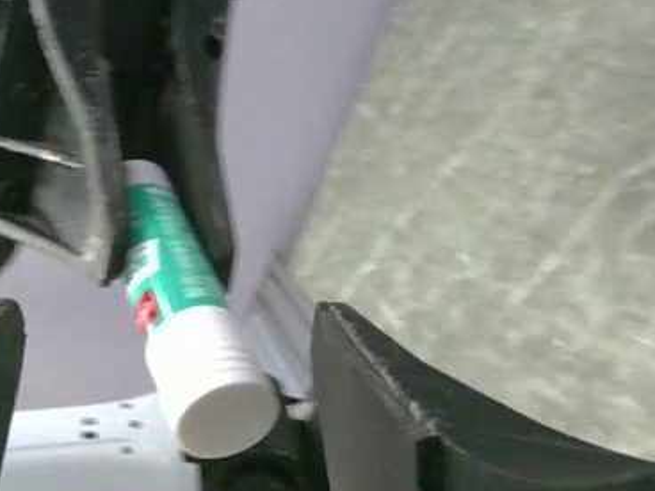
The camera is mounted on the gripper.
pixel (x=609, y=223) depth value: 0.458 m.
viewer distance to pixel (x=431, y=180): 0.616 m.
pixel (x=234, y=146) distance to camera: 0.757 m.
